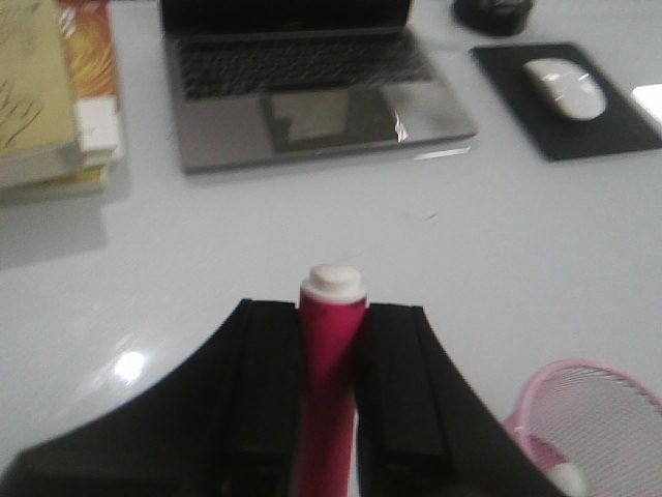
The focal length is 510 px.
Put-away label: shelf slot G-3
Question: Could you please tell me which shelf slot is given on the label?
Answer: Shelf slot G-3

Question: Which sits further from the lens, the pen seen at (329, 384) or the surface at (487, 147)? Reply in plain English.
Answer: That's the surface at (487, 147).

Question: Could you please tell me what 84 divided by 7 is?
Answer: 84 divided by 7 is 12.

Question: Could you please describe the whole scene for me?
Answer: A dark gripper is holding a red, pen-like object with a white tip over a light-coloured desk. Behind it are an open laptop, a white mouse on a black pad and a stack of books. A pink mesh container sits at the lower right.

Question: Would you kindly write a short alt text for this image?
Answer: A black gripper holds a red, white-tipped stick above a pale desk with a laptop, a mouse and some books.

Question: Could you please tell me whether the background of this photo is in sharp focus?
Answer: No, the background looks soft and blurry.

